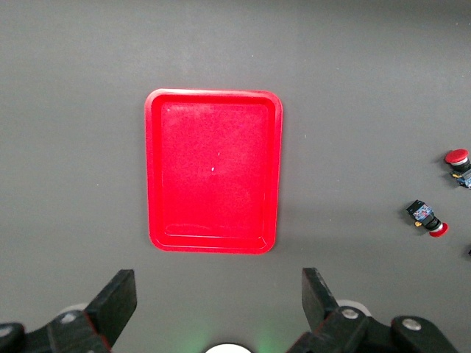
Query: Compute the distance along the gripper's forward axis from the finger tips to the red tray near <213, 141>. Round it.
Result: Still 43 cm.
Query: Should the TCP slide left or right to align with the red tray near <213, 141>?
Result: Going by the photo, left.
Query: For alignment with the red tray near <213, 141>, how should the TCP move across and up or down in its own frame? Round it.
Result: Move the gripper 4 cm to the left and 10 cm up.
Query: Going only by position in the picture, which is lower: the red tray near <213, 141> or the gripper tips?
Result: In the picture, the gripper tips appear lower than the red tray near <213, 141>.
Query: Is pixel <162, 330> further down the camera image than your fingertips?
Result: Yes.
